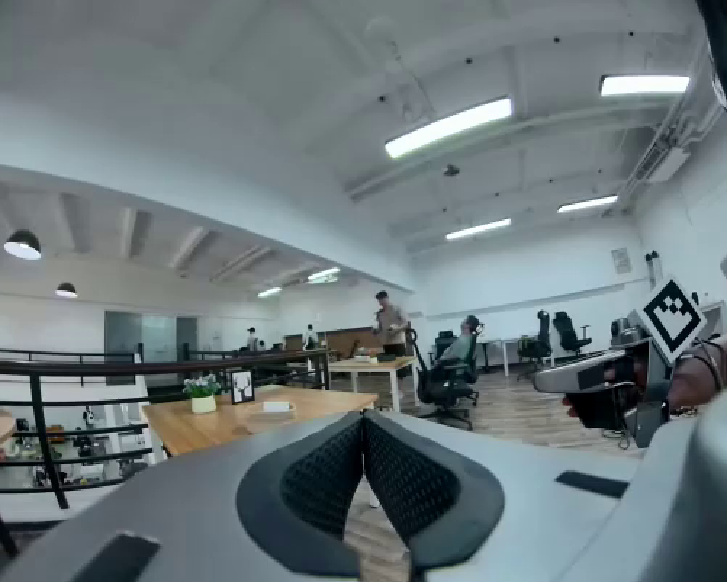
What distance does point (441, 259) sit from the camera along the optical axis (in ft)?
17.936

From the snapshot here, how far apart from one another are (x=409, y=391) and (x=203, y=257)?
19.981 feet

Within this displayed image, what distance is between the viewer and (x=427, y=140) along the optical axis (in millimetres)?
1862

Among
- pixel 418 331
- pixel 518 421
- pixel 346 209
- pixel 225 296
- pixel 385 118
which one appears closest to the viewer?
pixel 518 421

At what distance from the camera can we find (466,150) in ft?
8.921

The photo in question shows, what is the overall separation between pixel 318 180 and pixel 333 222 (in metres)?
0.659

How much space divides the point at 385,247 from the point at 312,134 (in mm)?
2550

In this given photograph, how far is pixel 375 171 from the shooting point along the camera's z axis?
334.1cm

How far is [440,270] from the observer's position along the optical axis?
17.877 ft

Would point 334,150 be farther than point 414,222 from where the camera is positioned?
No

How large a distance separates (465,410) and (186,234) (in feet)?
20.664

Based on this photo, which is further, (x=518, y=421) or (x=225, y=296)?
(x=225, y=296)

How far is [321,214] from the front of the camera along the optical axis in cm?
293.2

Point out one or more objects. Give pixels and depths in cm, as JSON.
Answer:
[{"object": "holder", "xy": [266, 408], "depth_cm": 75.0}]

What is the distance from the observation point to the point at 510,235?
4.699 m

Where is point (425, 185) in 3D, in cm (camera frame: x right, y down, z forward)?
(109.4, -185.9, 360.3)

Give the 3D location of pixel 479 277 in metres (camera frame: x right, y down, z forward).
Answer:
(2.779, -0.328, 4.957)

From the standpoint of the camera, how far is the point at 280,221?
89.78 inches
